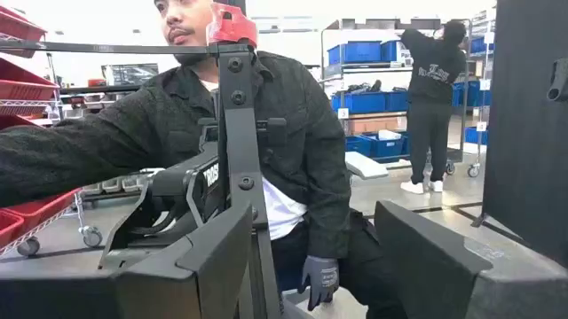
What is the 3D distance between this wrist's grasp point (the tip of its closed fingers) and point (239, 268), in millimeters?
36

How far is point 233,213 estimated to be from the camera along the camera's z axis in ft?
0.294

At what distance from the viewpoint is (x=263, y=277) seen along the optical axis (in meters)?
0.150

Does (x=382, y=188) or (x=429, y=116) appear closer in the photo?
(x=429, y=116)

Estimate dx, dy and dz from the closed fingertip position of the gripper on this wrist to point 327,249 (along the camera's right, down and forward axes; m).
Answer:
(0.074, 0.159, 0.471)

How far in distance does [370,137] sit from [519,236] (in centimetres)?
179.8

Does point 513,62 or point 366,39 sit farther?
point 366,39

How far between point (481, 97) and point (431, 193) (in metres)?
1.229

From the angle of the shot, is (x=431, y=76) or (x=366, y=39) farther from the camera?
(x=366, y=39)

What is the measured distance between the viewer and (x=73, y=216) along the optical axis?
2644mm

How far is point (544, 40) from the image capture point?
4.925ft

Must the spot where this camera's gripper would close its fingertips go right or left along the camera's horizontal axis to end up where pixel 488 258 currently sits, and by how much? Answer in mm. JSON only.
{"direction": "right", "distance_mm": 34}

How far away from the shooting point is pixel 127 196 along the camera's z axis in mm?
2901

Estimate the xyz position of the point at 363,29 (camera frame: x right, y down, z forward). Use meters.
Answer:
(0.935, -1.577, 3.415)

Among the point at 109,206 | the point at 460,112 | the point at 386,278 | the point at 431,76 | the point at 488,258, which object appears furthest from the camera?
the point at 460,112

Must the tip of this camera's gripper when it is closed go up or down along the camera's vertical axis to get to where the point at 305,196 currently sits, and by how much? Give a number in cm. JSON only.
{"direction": "down", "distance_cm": 5.5}

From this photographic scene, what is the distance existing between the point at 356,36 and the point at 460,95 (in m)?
1.368

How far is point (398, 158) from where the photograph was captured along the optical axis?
3.449 metres

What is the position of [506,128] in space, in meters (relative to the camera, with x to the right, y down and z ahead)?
(1.428, -0.212, 1.839)

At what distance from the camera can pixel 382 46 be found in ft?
10.625

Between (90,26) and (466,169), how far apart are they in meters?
4.503

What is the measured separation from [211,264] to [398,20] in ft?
12.773

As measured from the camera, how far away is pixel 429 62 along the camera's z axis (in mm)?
2319

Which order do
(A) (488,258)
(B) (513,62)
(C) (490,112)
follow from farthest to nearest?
(C) (490,112) → (B) (513,62) → (A) (488,258)

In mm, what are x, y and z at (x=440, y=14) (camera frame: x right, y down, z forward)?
(1765, -1672, 3234)

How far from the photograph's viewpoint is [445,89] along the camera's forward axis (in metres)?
2.392

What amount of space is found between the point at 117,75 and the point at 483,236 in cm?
317.0
